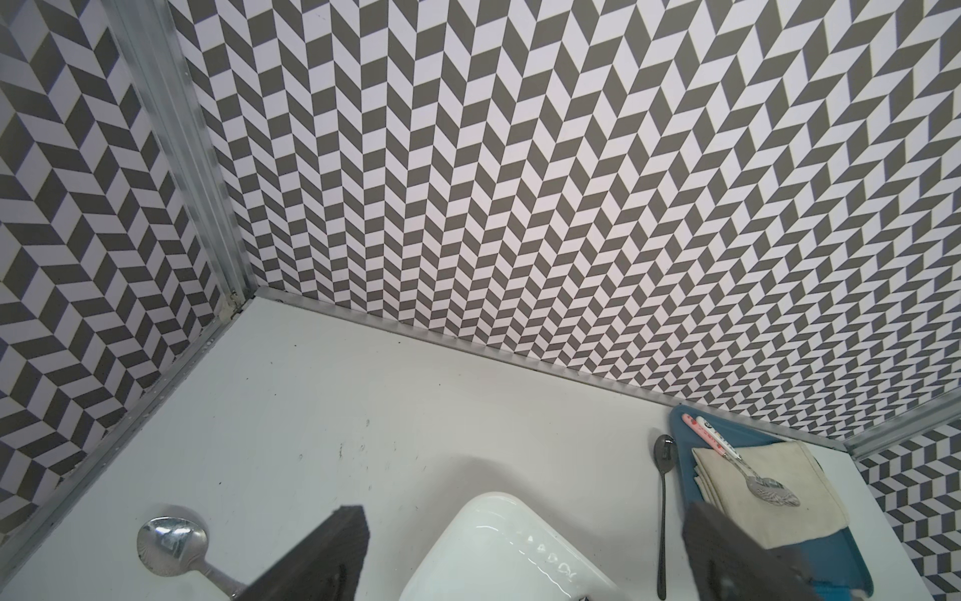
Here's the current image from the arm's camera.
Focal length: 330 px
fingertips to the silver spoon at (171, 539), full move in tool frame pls The hand-frame displacement from the fingertips to the silver spoon at (171, 539) is 0.307 metres to the left, 0.221 metres down and 0.126 metres forward.
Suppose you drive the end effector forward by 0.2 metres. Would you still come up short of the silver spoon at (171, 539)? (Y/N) N
